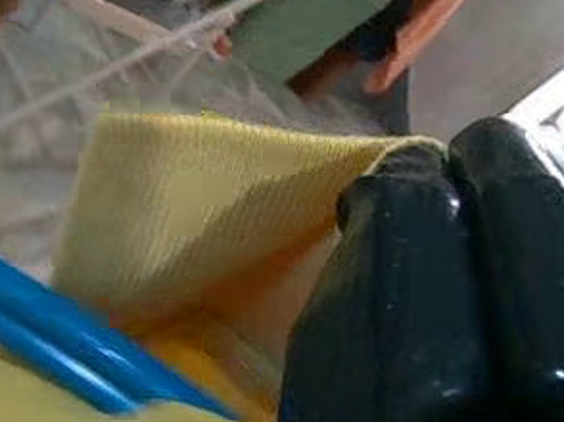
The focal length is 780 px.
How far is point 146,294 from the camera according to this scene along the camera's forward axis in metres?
0.113

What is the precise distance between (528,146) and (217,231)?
0.142 feet

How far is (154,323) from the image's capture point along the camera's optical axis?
0.385ft

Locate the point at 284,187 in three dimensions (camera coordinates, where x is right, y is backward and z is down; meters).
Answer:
(0.000, -0.103, -0.003)

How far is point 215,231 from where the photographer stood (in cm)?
10.7

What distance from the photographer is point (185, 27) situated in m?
1.444

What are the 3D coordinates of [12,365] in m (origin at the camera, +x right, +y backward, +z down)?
(-0.035, -0.110, 0.020)

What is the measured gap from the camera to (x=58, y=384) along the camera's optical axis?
4.25 inches

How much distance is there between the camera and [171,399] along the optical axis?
105mm

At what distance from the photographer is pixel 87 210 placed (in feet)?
0.377

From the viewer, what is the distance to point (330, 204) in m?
0.103

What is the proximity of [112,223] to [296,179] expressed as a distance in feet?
0.088

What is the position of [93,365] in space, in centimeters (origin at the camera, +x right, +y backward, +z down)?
(-2.4, -10.7, 2.0)

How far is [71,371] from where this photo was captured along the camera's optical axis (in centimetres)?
10.6
